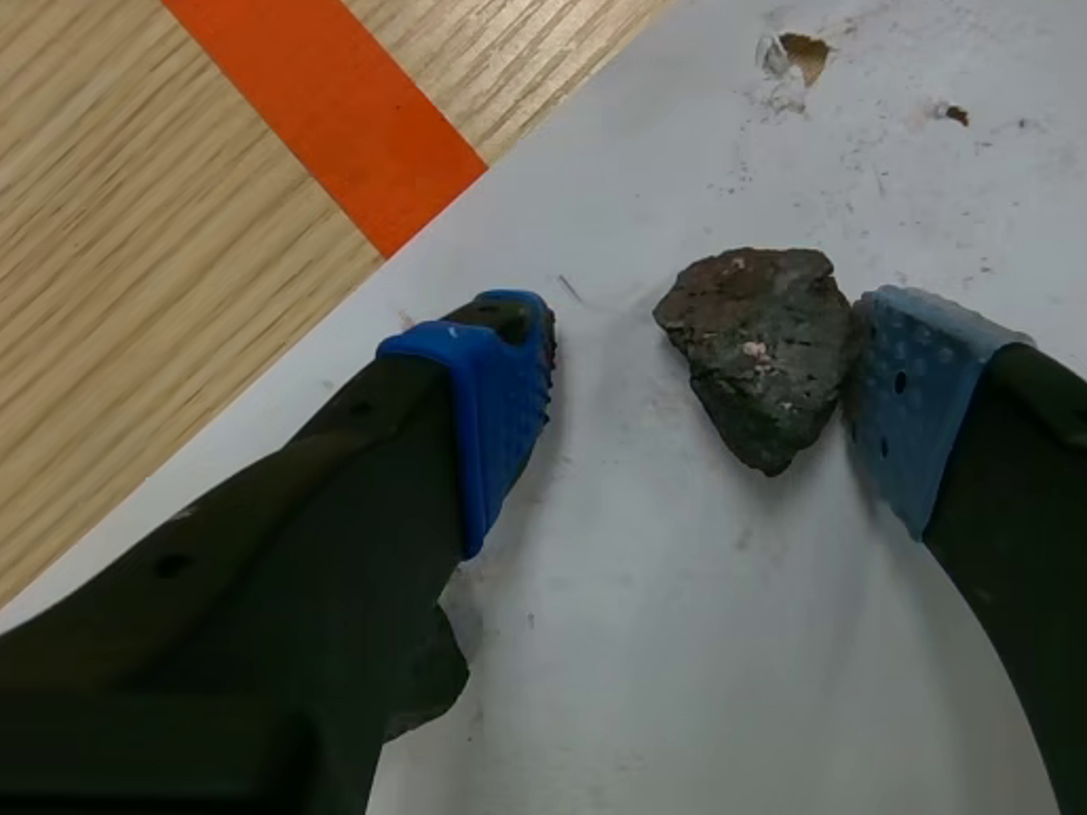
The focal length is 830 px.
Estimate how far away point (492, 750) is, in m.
0.12
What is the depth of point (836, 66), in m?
0.12
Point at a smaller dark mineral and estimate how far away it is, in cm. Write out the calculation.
Location: (756, 317)
Endpoints: (724, 254), (818, 433)
Apparent size = √((818 - 724)² + (433 - 254)²) = 202 px
Real size ≈ 2.7 cm
Distance = focal length · real size / apparent size = 830 · 2.7 / 202 = 11.1 cm
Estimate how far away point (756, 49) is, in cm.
11.7
